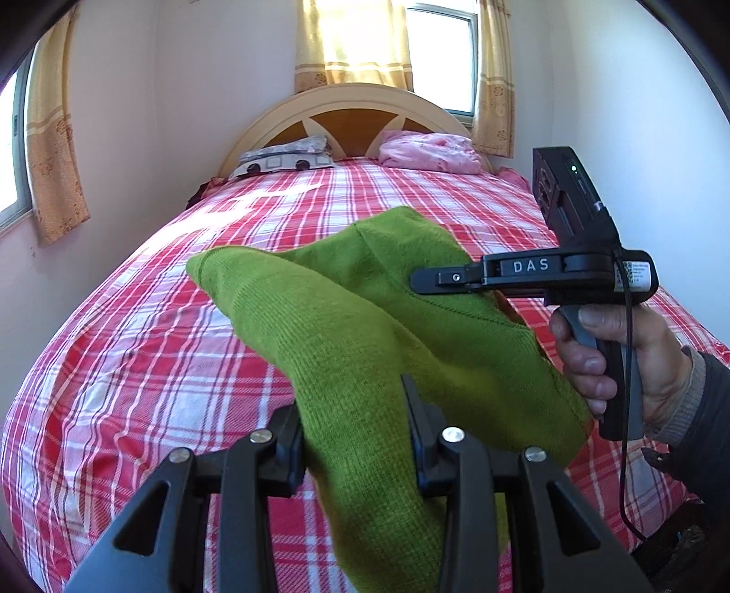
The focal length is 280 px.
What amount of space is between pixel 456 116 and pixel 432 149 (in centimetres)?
63.8

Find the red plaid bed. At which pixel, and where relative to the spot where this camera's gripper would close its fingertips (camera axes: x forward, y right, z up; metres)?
[151, 327], offset (0.199, -0.301, 0.012)

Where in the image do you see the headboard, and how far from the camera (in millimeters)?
(346, 115), 1445 millimeters

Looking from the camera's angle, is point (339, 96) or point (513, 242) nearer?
point (513, 242)

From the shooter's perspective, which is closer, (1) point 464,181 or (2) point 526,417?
(2) point 526,417

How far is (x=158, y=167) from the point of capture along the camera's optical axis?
143.9cm

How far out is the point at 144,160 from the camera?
1.262 m

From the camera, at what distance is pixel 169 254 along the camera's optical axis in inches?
21.07

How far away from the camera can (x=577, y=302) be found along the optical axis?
0.136 meters

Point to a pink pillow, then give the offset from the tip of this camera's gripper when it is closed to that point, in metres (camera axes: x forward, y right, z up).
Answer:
(428, 153), offset (1.142, 0.382, 0.878)

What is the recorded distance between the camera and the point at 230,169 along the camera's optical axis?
157.9 cm

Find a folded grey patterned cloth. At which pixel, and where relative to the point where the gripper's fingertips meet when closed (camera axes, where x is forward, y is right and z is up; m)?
(294,148), offset (1.197, -0.343, 0.943)

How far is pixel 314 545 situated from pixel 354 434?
0.464 feet

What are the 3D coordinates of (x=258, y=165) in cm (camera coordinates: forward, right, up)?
(130.6, -53.8, 80.1)

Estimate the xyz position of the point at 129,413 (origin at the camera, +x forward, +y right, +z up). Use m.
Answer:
(0.214, -0.246, -0.110)

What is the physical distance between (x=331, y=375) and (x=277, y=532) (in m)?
0.153

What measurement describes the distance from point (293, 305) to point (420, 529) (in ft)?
0.331

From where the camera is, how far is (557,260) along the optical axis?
0.377ft

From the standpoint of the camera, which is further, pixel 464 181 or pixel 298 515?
pixel 464 181

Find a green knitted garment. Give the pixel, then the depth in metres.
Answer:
(366, 337), 0.111 metres

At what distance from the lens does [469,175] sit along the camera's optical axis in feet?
4.121

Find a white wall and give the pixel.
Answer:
[639, 115]

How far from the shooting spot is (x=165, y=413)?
22.1 centimetres
